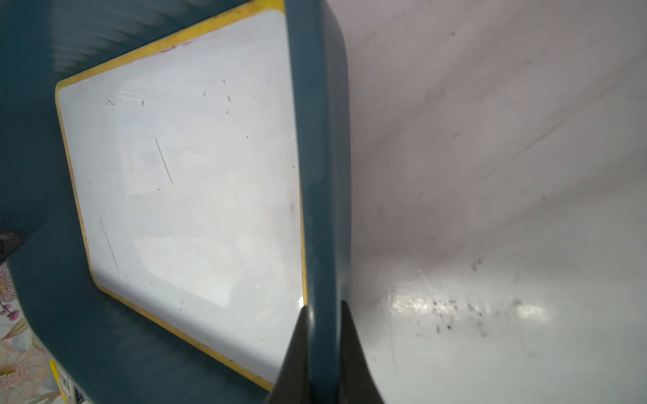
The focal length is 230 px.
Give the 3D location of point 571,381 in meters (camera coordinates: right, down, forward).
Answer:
(0.105, 0.072, 0.093)

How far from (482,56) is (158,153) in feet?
0.667

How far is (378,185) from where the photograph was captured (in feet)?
0.379

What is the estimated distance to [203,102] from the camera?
141 millimetres

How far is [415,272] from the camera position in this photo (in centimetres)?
11.5

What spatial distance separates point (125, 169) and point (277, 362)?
0.638 ft

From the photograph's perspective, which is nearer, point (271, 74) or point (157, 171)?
point (271, 74)

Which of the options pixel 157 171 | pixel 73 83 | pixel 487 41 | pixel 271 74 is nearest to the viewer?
pixel 487 41

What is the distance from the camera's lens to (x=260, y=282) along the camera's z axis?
15.2 cm

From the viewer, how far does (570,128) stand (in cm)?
8.2

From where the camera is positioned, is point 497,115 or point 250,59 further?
point 250,59

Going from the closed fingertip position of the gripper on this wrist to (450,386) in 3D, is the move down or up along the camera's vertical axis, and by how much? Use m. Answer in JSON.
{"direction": "down", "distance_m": 0.041}

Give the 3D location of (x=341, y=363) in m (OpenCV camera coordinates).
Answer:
(0.007, 0.045, 0.064)

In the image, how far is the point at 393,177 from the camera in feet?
0.366

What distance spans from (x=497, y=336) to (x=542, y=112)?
3.57 inches

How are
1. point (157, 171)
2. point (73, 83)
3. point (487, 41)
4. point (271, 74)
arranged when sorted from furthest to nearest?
point (73, 83), point (157, 171), point (271, 74), point (487, 41)

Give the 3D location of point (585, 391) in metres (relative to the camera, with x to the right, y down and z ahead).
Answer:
(0.109, 0.074, 0.092)

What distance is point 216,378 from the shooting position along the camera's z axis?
7.02 inches

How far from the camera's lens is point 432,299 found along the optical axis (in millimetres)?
113

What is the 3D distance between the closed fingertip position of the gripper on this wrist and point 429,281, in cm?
5.9

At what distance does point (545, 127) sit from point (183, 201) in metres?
0.206

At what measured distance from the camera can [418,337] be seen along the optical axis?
12.0cm

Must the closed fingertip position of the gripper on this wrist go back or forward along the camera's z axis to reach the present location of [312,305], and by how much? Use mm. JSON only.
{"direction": "back", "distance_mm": 31}

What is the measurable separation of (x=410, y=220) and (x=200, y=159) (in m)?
0.136

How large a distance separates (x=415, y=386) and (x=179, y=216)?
0.188 metres

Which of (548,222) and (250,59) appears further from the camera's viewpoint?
(250,59)

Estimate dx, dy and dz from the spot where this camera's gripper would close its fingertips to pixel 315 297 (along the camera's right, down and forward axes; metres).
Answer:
(-0.001, -0.024, -0.031)
